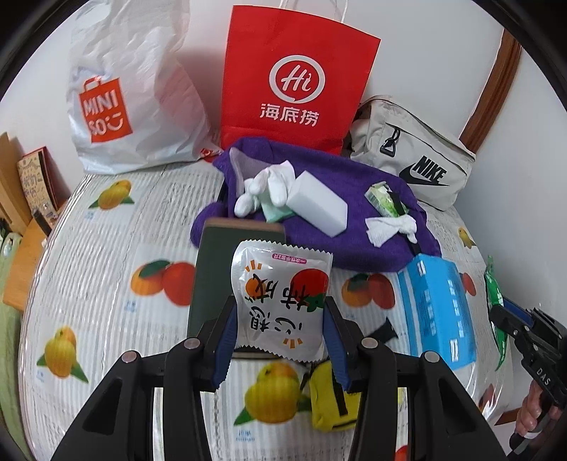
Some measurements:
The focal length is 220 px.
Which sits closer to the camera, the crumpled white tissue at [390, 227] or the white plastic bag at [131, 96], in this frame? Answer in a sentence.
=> Of the two, the crumpled white tissue at [390, 227] and the white plastic bag at [131, 96], the one nearest the camera is the white plastic bag.
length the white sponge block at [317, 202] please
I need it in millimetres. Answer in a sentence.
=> The overall length of the white sponge block at [317, 202] works out to 89 millimetres.
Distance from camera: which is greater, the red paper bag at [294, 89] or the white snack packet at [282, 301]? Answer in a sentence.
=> Comparing the white snack packet at [282, 301] and the red paper bag at [294, 89], the more distant object is the red paper bag.
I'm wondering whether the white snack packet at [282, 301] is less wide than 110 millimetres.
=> yes
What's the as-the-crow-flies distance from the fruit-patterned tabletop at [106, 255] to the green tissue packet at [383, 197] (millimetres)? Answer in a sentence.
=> Taking depth into account, the fruit-patterned tabletop at [106, 255] and the green tissue packet at [383, 197] are 426 millimetres apart.
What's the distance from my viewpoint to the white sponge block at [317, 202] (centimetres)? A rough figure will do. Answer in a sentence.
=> In this image, the depth of the white sponge block at [317, 202] is roughly 26 centimetres.
